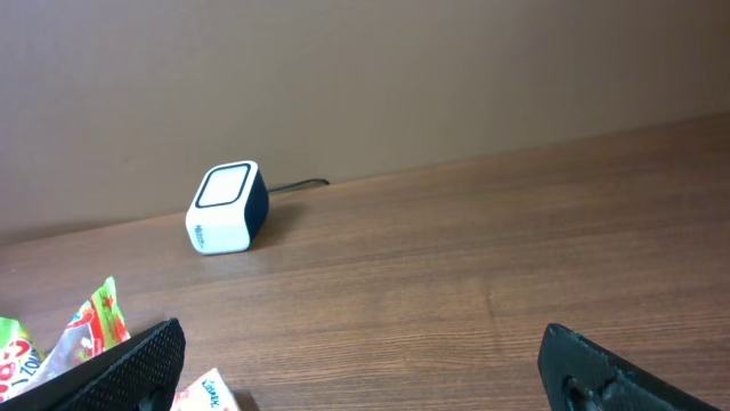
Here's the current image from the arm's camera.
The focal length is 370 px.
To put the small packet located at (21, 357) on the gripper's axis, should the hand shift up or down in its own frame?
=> down
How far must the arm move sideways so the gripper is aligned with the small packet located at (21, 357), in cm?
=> 30.4 centimetres left
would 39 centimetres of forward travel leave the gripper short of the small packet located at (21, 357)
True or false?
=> false
